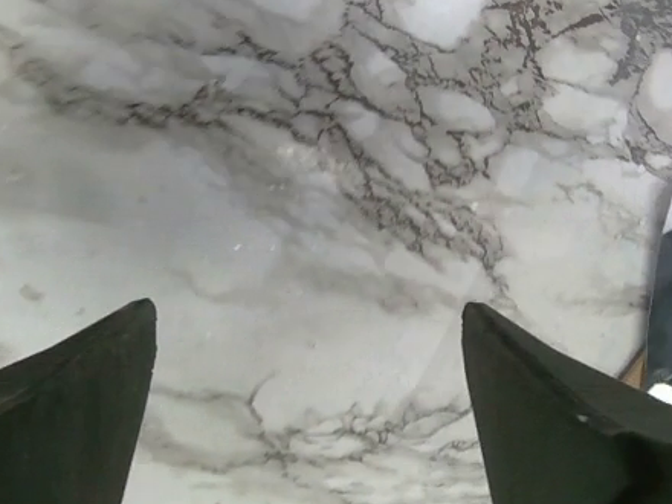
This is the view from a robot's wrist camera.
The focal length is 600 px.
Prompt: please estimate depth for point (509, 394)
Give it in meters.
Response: 0.111

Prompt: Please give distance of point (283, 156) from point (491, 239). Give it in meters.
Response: 0.079

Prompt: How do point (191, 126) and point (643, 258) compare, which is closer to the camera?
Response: point (191, 126)

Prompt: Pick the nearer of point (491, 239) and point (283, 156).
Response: point (283, 156)

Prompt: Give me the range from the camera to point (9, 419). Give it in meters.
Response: 0.083

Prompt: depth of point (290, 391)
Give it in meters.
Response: 0.222

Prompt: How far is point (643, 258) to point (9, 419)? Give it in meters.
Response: 0.217

